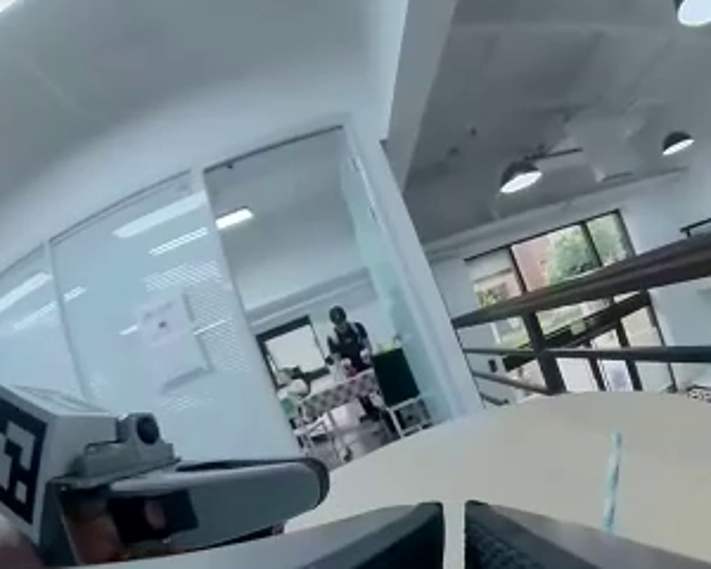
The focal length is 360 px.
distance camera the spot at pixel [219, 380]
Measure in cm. That's 196.5 cm.
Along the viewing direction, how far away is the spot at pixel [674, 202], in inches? The depth is 215.4 in.
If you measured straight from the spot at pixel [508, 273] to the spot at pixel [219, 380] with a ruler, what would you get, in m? Just about 4.875 m.
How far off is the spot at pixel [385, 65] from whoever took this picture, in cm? I'd say 180.6 cm.
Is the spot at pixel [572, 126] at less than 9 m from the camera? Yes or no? Yes.
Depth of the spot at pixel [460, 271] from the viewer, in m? Estimated at 5.348 m.
